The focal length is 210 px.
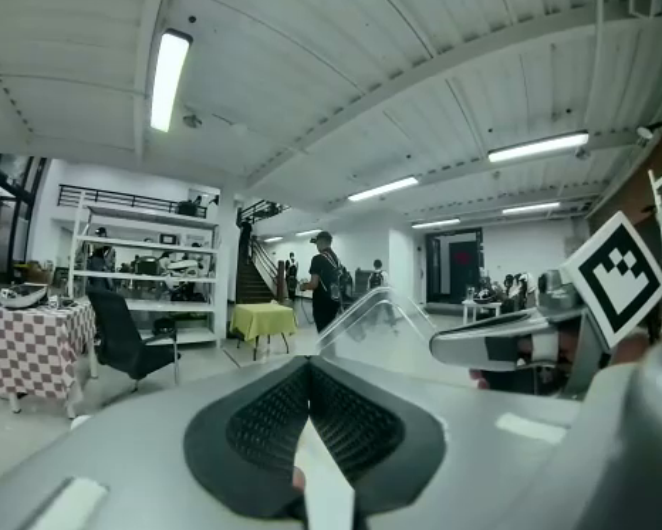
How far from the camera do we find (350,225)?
227.55 inches

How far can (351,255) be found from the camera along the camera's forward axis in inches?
227.19

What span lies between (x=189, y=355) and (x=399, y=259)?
4.927 meters

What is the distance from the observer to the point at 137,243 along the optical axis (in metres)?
2.133

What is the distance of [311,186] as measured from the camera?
421.7 centimetres

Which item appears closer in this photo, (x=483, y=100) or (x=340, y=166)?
(x=483, y=100)

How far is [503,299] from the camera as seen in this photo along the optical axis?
3.262m

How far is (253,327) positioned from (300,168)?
265.6cm

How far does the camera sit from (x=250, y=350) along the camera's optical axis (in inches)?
117.18

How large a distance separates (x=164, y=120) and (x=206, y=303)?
2790 mm

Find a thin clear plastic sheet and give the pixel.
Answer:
[374,311]

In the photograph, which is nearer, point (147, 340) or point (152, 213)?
point (147, 340)

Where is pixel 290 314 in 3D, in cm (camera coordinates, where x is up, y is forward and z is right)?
(-72.2, 301.1, -57.6)

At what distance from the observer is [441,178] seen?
3471 millimetres

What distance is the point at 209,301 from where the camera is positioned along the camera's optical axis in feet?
10.729

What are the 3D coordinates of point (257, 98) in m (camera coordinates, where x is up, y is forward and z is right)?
(1.766, 1.826, -0.747)

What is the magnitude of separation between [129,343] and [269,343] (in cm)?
244.5

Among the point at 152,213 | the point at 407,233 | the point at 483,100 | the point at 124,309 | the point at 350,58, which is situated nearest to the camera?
the point at 124,309
